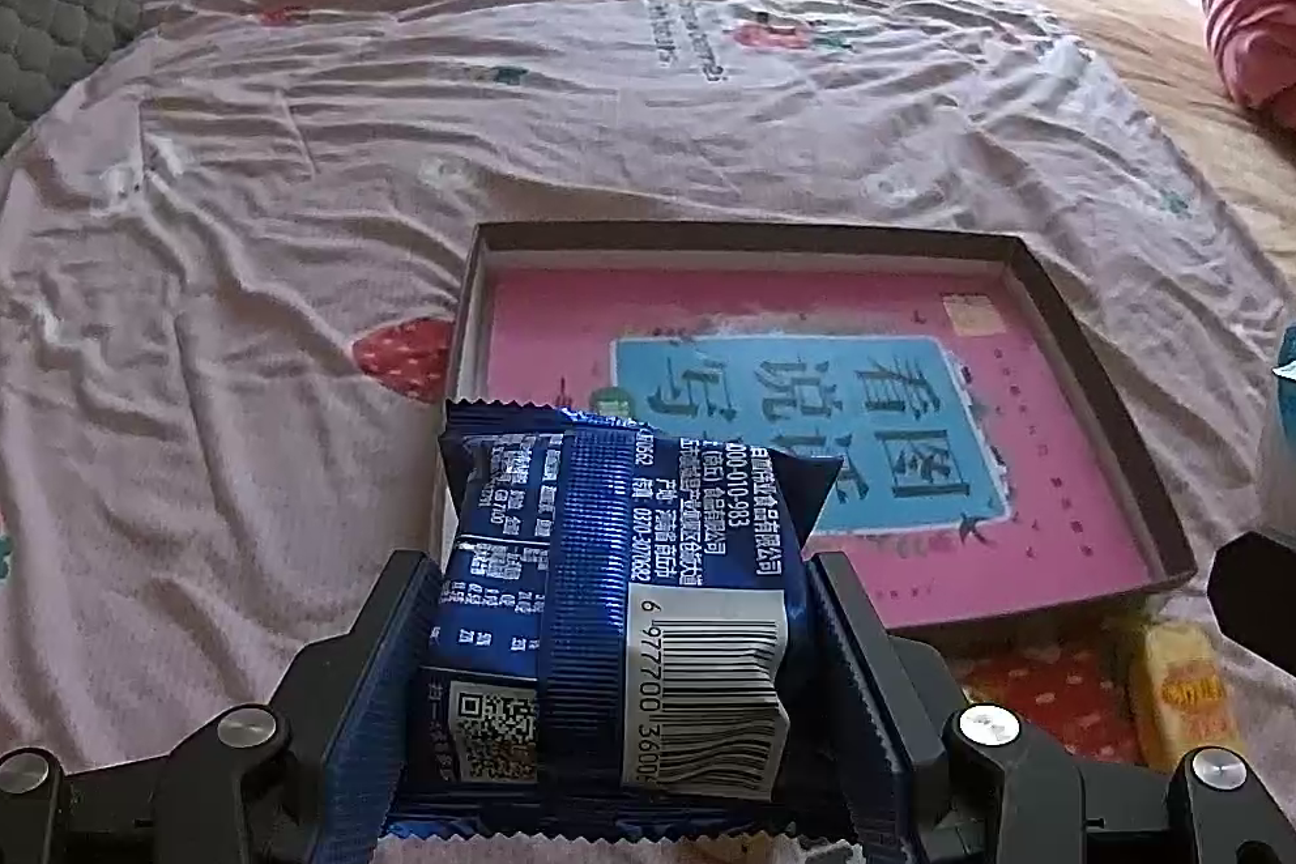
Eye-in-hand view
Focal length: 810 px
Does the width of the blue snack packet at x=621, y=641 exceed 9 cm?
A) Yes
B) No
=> B
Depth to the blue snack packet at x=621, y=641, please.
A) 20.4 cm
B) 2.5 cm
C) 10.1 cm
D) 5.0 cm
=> C
